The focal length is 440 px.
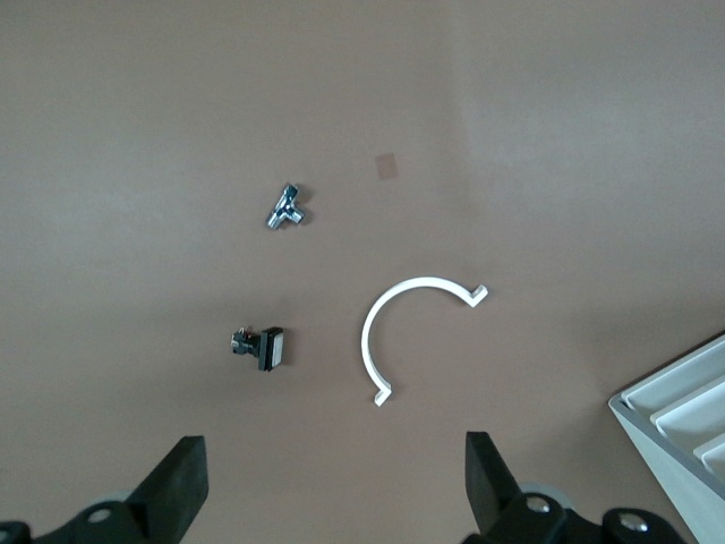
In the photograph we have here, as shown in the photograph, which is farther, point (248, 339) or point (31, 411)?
point (31, 411)

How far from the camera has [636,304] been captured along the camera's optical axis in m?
0.54

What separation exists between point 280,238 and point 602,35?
0.45 metres

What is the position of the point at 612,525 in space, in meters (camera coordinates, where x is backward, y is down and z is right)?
(-0.096, 0.055, 0.054)

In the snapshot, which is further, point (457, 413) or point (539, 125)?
point (457, 413)

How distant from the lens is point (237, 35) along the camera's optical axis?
530 mm

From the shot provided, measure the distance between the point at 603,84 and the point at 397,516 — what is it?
603 millimetres

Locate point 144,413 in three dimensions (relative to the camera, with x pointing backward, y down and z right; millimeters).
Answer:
(-593, 185, -302)

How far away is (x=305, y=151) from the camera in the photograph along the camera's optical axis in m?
0.54

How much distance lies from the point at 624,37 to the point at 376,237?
37.0cm

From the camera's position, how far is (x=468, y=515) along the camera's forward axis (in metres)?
0.58

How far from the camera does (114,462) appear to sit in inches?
23.76

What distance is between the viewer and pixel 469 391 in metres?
0.56

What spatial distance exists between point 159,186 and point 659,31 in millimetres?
628

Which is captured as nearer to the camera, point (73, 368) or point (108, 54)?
point (108, 54)

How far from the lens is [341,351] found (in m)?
0.57

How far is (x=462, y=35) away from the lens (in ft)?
1.69

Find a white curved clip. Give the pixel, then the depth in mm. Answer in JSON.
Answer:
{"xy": [368, 331], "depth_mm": 562}
